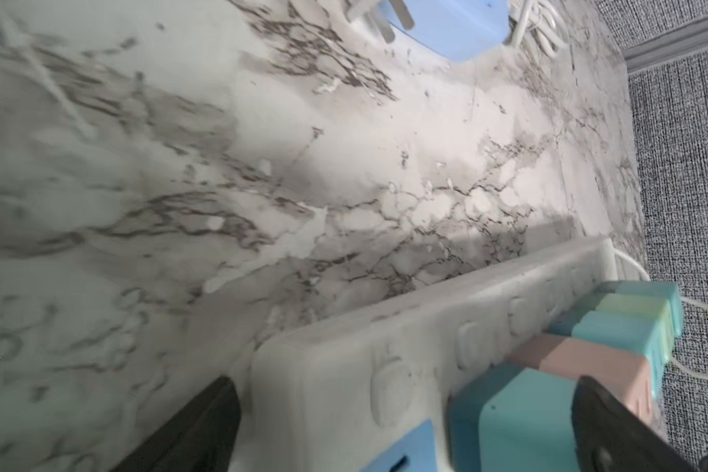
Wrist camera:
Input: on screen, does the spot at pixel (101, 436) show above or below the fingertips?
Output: below
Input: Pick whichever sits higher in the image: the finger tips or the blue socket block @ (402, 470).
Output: the finger tips
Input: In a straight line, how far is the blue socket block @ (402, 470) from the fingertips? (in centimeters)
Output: 1.7 cm
